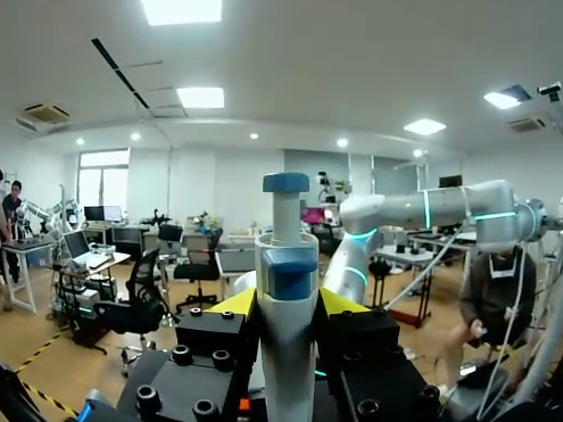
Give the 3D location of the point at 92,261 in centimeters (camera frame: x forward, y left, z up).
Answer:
(153.7, 157.9, -44.1)

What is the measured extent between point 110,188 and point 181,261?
2953 millimetres

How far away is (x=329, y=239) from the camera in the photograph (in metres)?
4.626

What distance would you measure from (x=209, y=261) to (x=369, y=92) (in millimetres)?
2870

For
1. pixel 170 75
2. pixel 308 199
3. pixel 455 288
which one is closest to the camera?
pixel 170 75

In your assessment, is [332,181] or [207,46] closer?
[207,46]

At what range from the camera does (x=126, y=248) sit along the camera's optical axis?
4.383 m

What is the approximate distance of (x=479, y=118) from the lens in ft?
9.249

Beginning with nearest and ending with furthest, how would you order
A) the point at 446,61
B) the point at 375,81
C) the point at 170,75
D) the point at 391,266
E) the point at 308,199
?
the point at 446,61 < the point at 170,75 < the point at 375,81 < the point at 391,266 < the point at 308,199

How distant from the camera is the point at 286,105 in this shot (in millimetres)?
3240

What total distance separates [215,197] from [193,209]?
53.3cm

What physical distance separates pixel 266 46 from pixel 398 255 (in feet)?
7.862

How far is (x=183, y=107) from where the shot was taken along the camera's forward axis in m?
3.108

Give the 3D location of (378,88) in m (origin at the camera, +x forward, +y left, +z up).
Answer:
(2.534, -1.194, 1.507)

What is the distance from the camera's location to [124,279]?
10.291ft

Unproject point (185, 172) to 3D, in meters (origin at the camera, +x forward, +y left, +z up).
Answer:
(4.789, 2.023, 0.801)

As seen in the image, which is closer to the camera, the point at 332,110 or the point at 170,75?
the point at 170,75

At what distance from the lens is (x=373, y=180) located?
18.852 ft

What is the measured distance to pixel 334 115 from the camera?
3.585 metres

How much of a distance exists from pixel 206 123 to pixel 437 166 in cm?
592.9

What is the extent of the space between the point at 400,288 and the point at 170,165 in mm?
4968

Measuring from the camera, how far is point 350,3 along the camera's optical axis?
118.2cm
